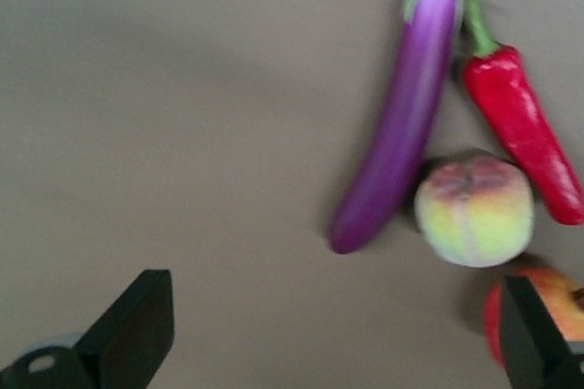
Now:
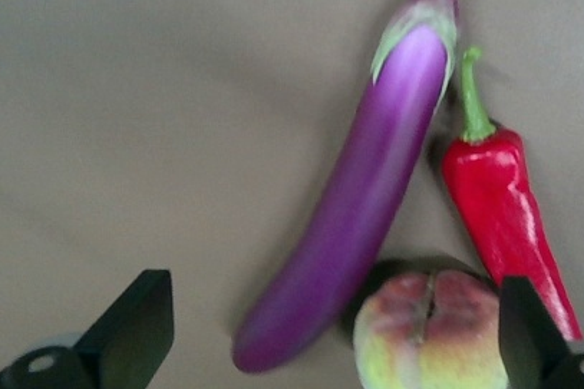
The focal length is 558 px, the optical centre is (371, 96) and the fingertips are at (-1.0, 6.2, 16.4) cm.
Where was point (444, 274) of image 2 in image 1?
[474, 159]
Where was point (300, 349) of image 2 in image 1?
[378, 228]
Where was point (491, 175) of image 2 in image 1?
[499, 78]
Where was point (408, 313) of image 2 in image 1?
[454, 184]
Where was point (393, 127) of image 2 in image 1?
[425, 54]
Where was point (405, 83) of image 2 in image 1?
[430, 21]
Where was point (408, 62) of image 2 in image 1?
[430, 6]
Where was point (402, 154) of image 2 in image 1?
[434, 73]
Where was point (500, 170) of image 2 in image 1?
[505, 73]
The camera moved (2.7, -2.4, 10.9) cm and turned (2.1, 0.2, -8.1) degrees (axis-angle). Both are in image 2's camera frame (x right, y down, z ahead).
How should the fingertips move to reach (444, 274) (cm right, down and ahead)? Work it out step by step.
Same point in image 1: (474, 159)
Lens distortion: small
Without the rotation = (474, 159) rotated by (-2.1, -0.2, 8.1) degrees = (461, 194)
Disparity in y = 194 − 274 = -80 px
Pixels from centre = 194 − 96 = 98 px
Depth = (focal length × move down − pixels from centre × move ahead) ÷ disparity = (558 × (-2.4) − 98 × 10.9) ÷ (-80) = (-1339.2 − 1068.2) ÷ (-80) = -2407.4 ÷ (-80) = 30.1 cm
Right of the camera = (x − centre x) × depth ÷ focal length = (444 − 371) × 30.1 ÷ 558 = 3.9 cm
Down from the camera = (y − centre y) × depth ÷ focal length = (274 − 96) × 30.1 ÷ 558 = 9.6 cm
From the fingertips = (right, down, depth) − fingertips = (3.9, 9.6, 30.1) − (-1.0, 6.2, 16.4) = (4.9, 3.4, 13.7) cm
If I closed now, would that point be between the fingertips? no
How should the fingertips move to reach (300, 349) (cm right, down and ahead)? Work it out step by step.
Same point in image 1: (378, 228)
Lens distortion: small
Without the rotation = (378, 228) rotated by (-2.1, -0.2, 8.1) degrees = (356, 249)
Disparity in y = 249 − 349 = -100 px
Pixels from centre = 249 − 96 = 153 px
Depth = (focal length × move down − pixels from centre × move ahead) ÷ disparity = (558 × (-2.4) − 153 × 10.9) ÷ (-100) = (-1339.2 − 1667.7) ÷ (-100) = -3006.9 ÷ (-100) = 30.1 cm
Right of the camera = (x − centre x) × depth ÷ focal length = (300 − 371) × 30.1 ÷ 558 = -3.8 cm
Down from the camera = (y − centre y) × depth ÷ focal length = (349 − 96) × 30.1 ÷ 558 = 13.6 cm
From the fingertips = (right, down, depth) − fingertips = (-3.8, 13.6, 30.1) − (-1.0, 6.2, 16.4) = (-2.8, 7.4, 13.7) cm
If I closed now, would that point be between the fingertips? no
